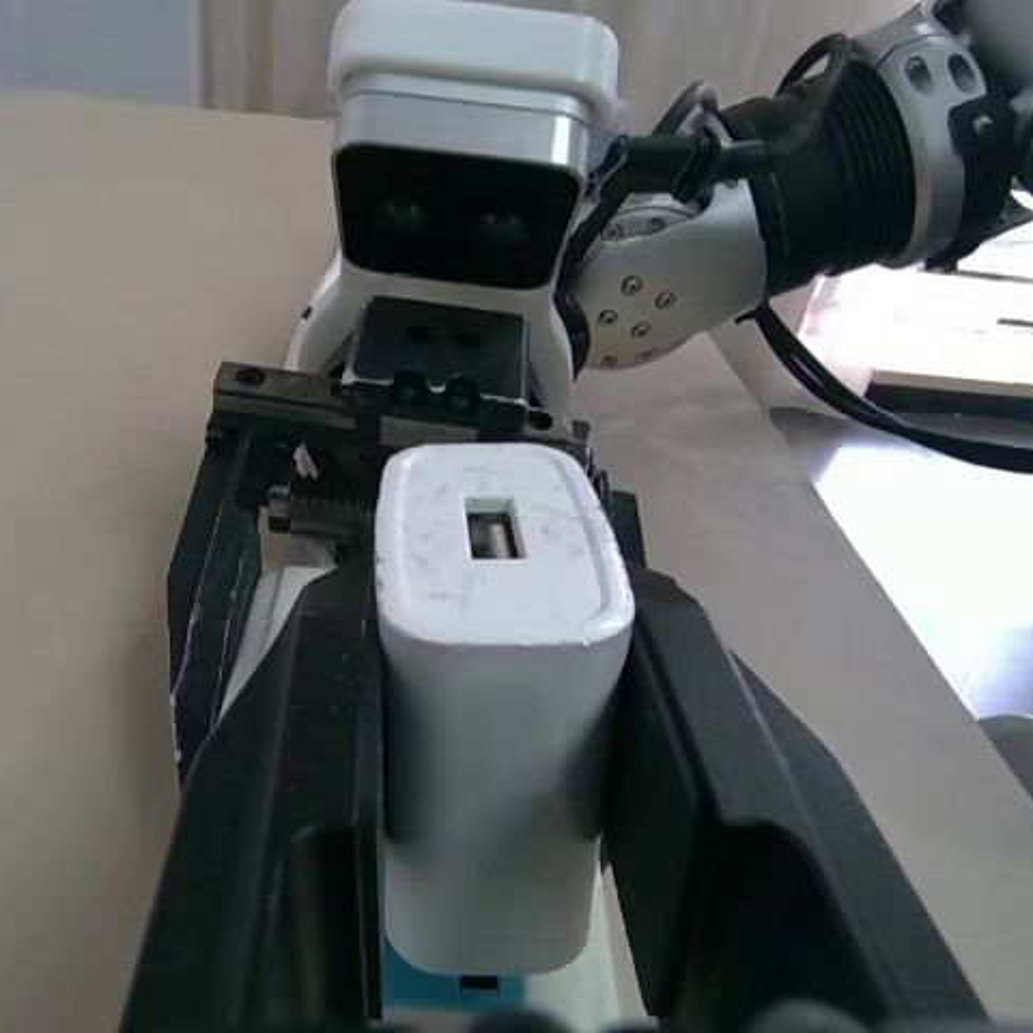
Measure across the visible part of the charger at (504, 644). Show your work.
True size: about 5.6 cm
Endpoints: (504, 444), (504, 973)
Size in the image = 973 - 444 = 529 px
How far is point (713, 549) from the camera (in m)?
0.25
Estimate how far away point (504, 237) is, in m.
0.15
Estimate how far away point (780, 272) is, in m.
0.25
